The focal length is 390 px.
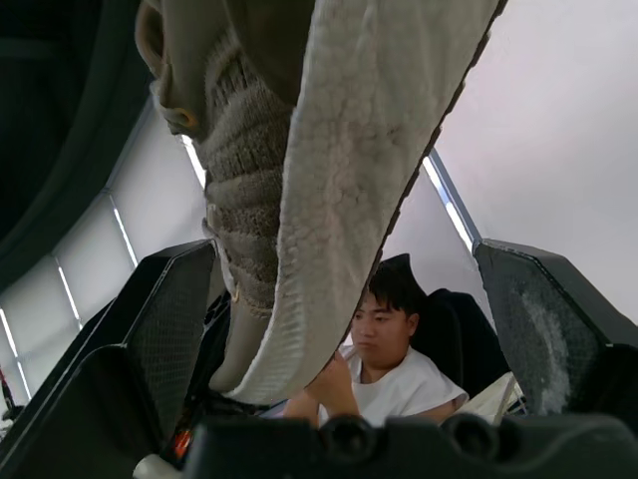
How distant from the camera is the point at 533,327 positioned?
7.8 centimetres

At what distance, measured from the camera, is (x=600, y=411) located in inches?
2.51

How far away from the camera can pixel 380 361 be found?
938 mm

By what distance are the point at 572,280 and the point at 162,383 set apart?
0.259 ft

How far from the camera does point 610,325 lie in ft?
0.206

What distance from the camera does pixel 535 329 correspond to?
0.252 feet

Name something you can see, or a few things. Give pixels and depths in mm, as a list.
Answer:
- white shirt [407, 387]: 901 mm

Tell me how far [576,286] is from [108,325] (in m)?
0.084

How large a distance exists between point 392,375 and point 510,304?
2.962 feet

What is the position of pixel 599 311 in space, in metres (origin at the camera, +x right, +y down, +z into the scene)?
(0.048, 0.012, 0.066)

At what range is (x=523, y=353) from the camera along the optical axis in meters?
0.082

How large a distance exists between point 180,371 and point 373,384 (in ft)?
3.017

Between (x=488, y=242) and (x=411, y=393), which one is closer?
(x=488, y=242)

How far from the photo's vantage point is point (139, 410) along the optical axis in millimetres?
67

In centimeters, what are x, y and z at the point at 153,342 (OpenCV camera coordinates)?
(-3.0, 1.8, 6.8)

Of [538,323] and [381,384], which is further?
[381,384]

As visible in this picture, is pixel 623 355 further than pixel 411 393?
No

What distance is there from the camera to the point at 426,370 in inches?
36.06
